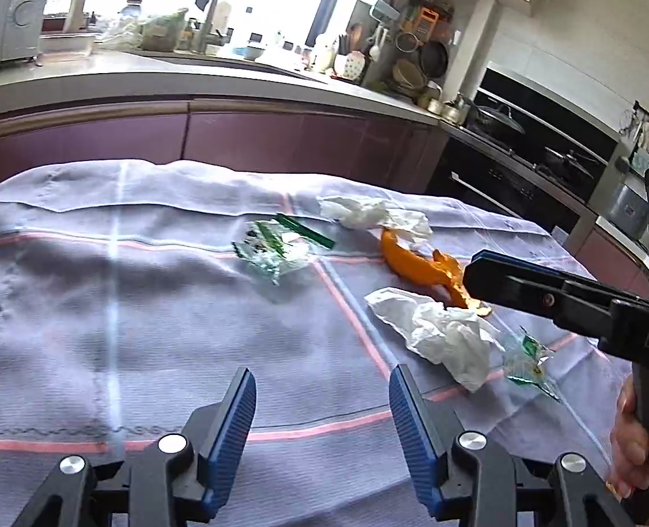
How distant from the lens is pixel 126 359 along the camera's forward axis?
0.158 m

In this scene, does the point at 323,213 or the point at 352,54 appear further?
the point at 352,54

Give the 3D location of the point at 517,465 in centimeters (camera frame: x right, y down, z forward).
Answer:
(4.8, 4.9, 6.7)

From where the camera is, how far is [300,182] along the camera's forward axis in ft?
1.316

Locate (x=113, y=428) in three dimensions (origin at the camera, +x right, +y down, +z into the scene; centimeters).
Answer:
(-9.1, 7.0, 12.1)

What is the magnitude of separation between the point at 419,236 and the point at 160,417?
0.301 meters

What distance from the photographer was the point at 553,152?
1.455 meters

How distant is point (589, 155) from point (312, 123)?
1.671m

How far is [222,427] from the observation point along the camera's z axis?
8.4 cm

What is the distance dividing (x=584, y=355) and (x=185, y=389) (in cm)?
41.4

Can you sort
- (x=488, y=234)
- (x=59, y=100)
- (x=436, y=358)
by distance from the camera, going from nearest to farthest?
1. (x=436, y=358)
2. (x=59, y=100)
3. (x=488, y=234)

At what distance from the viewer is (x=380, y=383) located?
0.207 m

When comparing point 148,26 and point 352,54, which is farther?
point 352,54

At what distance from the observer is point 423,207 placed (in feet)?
1.595

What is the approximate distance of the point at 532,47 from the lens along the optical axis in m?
1.605

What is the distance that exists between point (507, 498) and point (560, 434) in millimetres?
237

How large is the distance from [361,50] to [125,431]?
192.2cm

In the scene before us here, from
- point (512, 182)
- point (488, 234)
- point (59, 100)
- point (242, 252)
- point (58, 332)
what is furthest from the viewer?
point (512, 182)

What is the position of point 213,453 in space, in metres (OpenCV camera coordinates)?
(-0.027, 0.046, 0.074)

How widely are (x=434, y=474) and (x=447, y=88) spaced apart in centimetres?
230.1

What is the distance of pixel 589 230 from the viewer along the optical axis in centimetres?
134.9

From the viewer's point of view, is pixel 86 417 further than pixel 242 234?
No

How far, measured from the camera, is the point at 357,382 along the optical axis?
0.202 m
